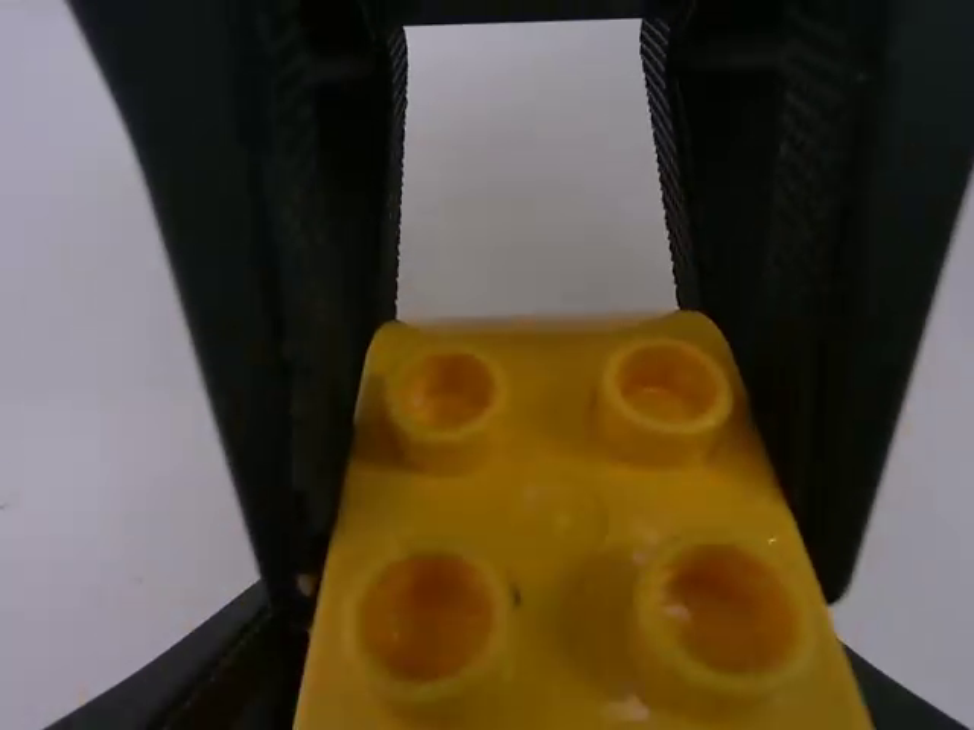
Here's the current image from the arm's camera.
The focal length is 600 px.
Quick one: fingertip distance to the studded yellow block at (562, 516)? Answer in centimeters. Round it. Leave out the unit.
5
